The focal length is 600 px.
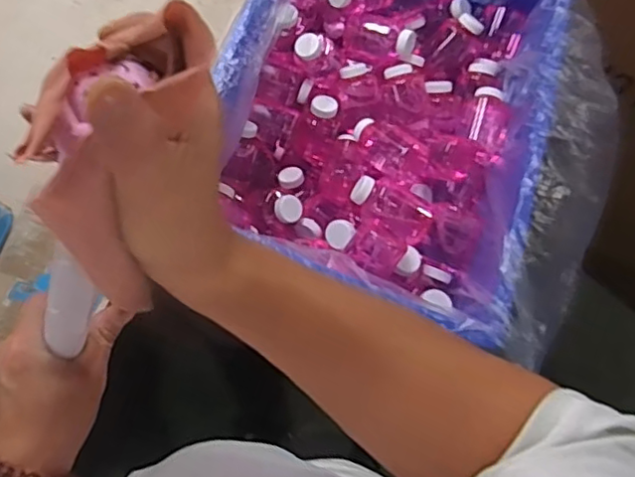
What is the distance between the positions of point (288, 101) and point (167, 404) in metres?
0.718

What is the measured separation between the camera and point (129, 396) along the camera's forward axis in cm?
117.8

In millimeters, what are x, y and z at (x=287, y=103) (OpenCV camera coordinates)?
(-42, -182, 774)

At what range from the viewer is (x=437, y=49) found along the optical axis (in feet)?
2.714

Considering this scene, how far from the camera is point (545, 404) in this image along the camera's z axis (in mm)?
307

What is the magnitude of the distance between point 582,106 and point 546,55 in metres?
0.071

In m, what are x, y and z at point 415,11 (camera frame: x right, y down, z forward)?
(0.135, -0.323, 0.830)

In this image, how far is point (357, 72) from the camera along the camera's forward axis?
75.9cm

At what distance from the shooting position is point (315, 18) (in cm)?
82.9

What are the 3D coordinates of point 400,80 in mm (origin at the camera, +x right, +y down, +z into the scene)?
(99, -201, 747)

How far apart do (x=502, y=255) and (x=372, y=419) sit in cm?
36.6

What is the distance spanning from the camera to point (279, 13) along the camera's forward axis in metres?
0.697

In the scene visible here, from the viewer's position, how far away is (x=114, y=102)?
0.194 metres

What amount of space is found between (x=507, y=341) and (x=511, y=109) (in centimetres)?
31.0

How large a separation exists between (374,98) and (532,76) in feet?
0.589

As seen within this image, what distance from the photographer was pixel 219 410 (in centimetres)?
128.7

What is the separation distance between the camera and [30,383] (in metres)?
0.357

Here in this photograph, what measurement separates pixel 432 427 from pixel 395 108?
0.511 meters
